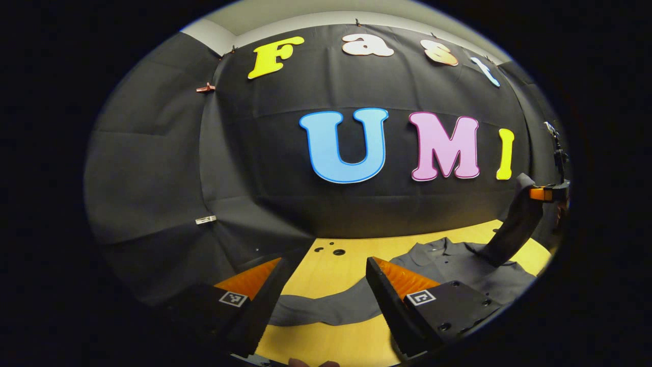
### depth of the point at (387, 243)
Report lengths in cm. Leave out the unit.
67

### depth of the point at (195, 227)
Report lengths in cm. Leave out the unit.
50

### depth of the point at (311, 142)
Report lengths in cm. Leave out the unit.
61

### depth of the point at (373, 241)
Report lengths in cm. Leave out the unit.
71

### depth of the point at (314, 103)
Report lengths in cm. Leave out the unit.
57

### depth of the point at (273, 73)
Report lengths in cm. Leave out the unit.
55

